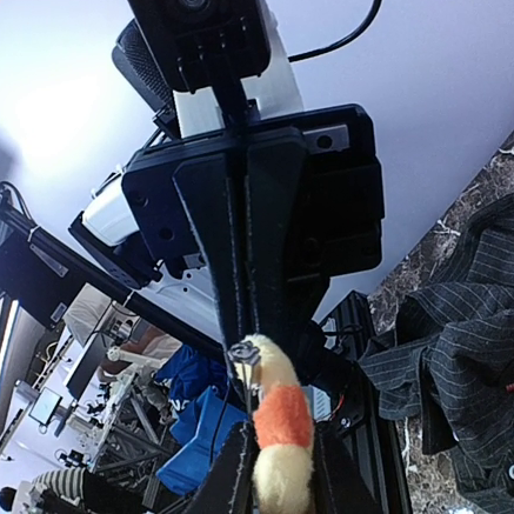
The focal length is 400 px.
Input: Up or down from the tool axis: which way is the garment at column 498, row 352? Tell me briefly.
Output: You'd move down.
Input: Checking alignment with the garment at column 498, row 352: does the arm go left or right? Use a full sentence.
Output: In this image, the garment at column 498, row 352 sits on the gripper's right.
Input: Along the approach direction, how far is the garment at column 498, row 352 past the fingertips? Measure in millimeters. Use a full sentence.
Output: To be level with the garment at column 498, row 352, the gripper must still advance 142 millimeters.
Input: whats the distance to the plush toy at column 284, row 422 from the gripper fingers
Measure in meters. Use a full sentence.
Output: From the end effector fingertips to the plush toy at column 284, row 422 it is 0.021 meters.
